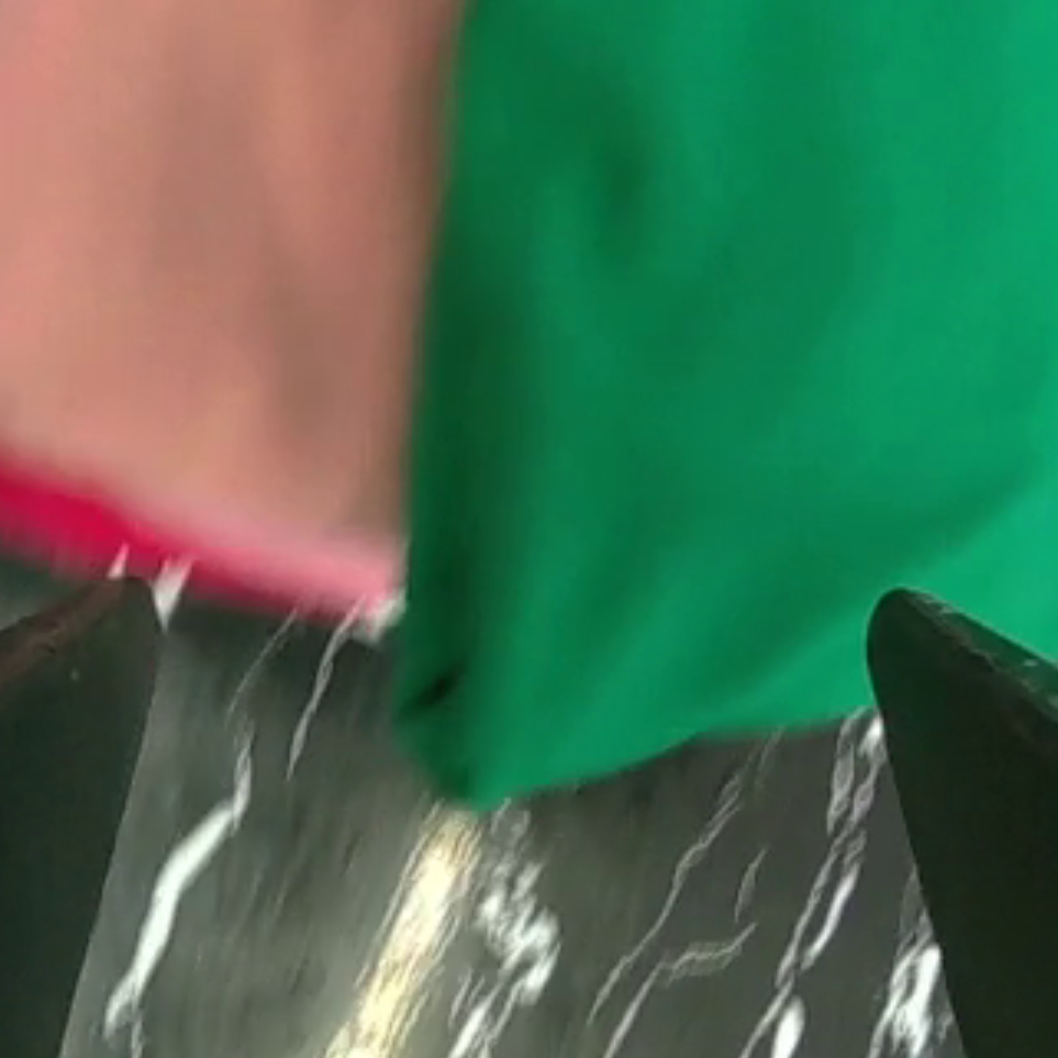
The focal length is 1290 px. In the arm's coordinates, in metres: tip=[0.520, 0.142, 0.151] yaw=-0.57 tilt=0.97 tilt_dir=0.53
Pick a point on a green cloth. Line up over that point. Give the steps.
Green cloth: at (822, 291)
Where the gripper would land: (280, 558)
Offset right in the picture ≈ 0.060 m
Offset up in the picture ≈ 0.042 m
Picture right, in the arm's axes = (cos(yaw), sin(yaw)) = (cos(-0.57), sin(-0.57)) = (0.842, -0.540)
Picture up, in the arm's axes = (-sin(yaw), cos(yaw)) = (0.540, 0.842)
Move = offset right * picture right + offset up * picture up = 0.060 * (0.842, -0.540) + 0.042 * (0.540, 0.842) = (0.073, 0.003) m
New position = tip + move = (0.520, 0.142) + (0.073, 0.003) = (0.593, 0.145) m
Length of the move = sqrt(0.073^2 + 0.003^2) = 0.073 m
Lined up to begin with (within 0.02 m)? 0.073 >= 0.02, so no
